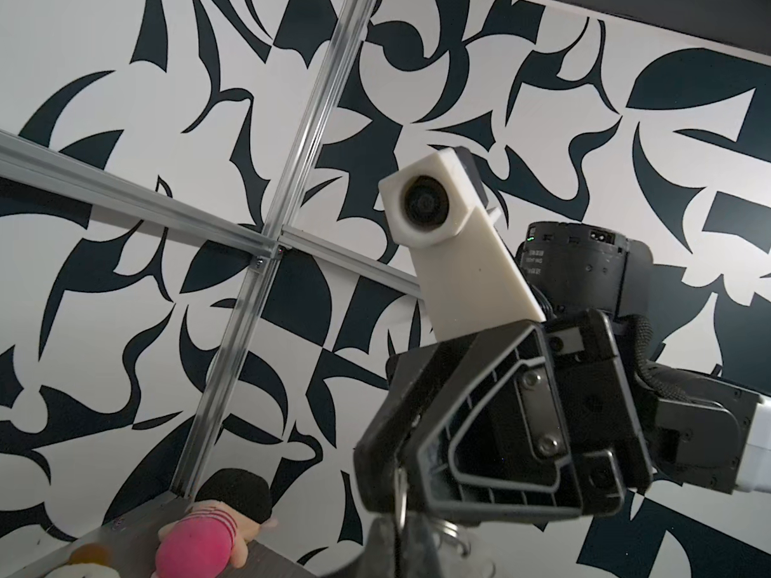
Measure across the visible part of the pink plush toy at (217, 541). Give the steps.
Physical size ≈ 9.8 cm
Endpoints: (187, 513), (242, 565)
Size in pixels = √((242 − 187)² + (565 − 513)²) = 76 px
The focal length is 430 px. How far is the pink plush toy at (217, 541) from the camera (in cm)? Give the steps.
Distance = focal length × physical size ÷ size in pixels = 430 × 9.8 ÷ 76 = 55.4 cm
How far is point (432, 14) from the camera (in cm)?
74.4
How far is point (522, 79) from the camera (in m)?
0.709
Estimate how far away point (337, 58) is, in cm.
74.9
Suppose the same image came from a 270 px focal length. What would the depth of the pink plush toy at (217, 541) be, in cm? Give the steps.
Distance = focal length × physical size ÷ size in pixels = 270 × 9.8 ÷ 76 = 34.8 cm
